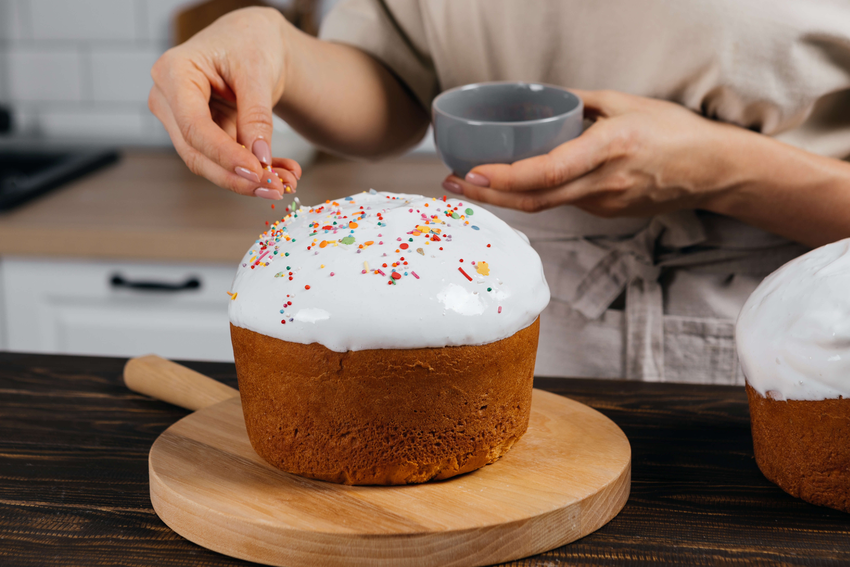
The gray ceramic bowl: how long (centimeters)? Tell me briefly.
Around 8.5 cm, longest side.
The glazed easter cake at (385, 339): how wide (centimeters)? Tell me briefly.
Maybe 15.7 cm.
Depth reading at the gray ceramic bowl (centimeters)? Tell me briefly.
The camera is 65.8 cm from the gray ceramic bowl.
